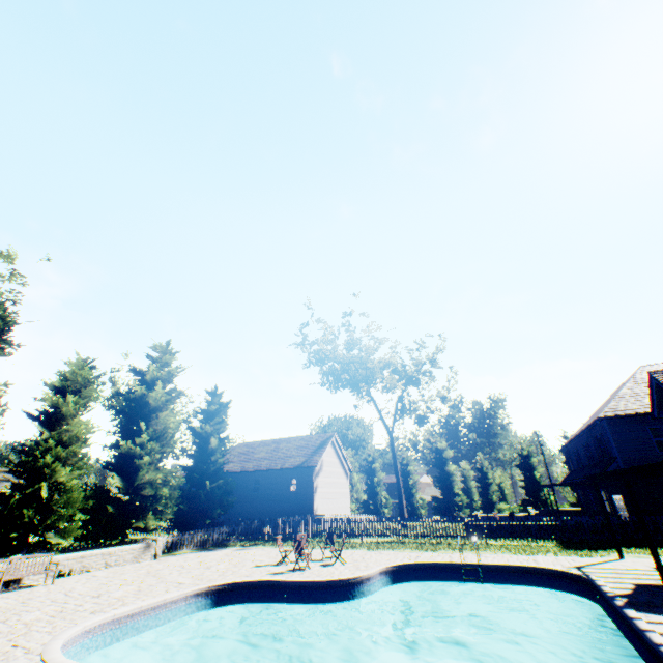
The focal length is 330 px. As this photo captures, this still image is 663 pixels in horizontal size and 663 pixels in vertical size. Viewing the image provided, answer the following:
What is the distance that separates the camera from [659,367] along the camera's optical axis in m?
25.6

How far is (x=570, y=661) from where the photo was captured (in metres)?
11.1

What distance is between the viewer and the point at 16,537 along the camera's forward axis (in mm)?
14586

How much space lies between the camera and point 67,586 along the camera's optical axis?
1243 centimetres

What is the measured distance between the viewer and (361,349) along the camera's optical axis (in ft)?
113

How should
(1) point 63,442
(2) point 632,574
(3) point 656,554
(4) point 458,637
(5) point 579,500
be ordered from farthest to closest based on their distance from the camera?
(5) point 579,500 → (1) point 63,442 → (4) point 458,637 → (2) point 632,574 → (3) point 656,554

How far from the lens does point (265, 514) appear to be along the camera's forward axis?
123 feet

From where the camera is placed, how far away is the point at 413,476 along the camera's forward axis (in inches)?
1989

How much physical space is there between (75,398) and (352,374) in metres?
28.8

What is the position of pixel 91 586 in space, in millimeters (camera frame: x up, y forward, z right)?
(-9478, 12305, -8902)

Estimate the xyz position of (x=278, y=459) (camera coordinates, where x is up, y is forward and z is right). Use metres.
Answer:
(-15.67, 40.59, -6.53)

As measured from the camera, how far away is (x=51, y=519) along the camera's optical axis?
15.3 m

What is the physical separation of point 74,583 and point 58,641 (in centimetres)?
755

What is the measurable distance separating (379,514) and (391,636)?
39.7 m

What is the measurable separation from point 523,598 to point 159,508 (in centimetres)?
2094

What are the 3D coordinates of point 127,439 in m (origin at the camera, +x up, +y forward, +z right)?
(-7.21, 22.08, -13.56)

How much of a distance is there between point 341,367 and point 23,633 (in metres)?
28.8

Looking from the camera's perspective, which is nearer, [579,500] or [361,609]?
[361,609]

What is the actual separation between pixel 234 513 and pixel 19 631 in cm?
3424

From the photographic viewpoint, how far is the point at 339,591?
472 inches

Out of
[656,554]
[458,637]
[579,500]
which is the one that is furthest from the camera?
[579,500]

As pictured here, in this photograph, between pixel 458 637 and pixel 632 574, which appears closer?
pixel 632 574

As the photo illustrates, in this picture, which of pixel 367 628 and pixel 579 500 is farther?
pixel 579 500
